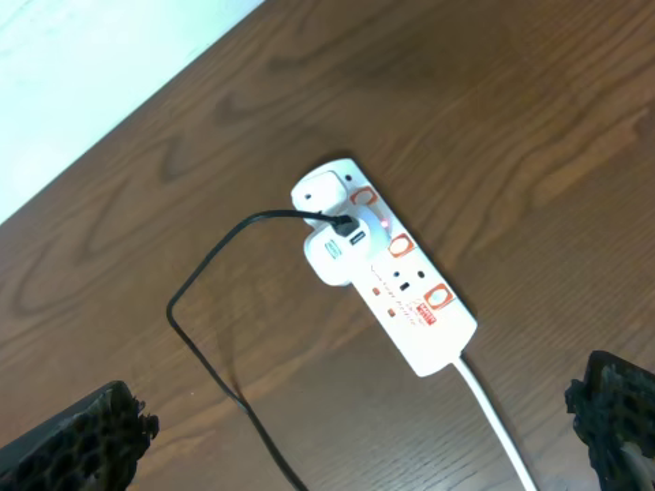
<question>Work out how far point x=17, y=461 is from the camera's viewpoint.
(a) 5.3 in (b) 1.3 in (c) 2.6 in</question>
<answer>c</answer>
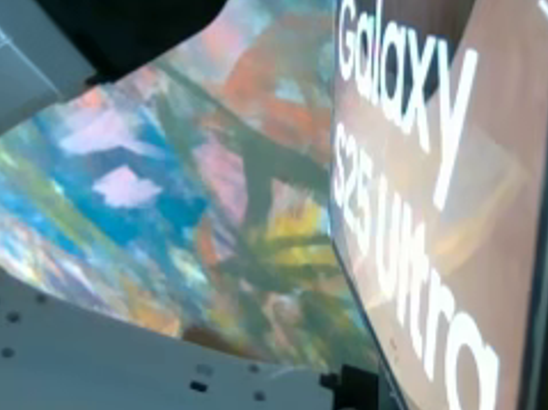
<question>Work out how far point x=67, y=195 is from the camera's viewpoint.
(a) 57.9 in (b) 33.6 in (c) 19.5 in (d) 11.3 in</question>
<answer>a</answer>
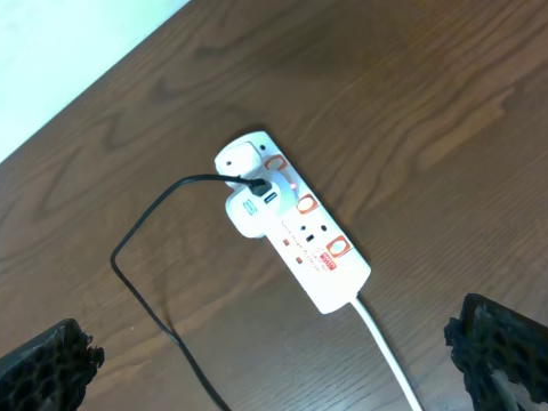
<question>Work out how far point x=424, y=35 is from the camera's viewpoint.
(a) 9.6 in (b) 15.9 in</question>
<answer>b</answer>
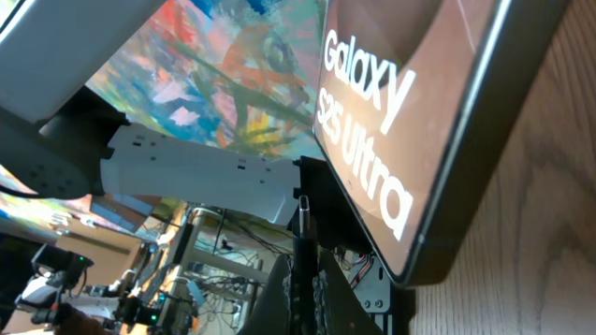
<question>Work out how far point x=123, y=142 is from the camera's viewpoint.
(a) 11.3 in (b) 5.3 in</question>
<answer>a</answer>
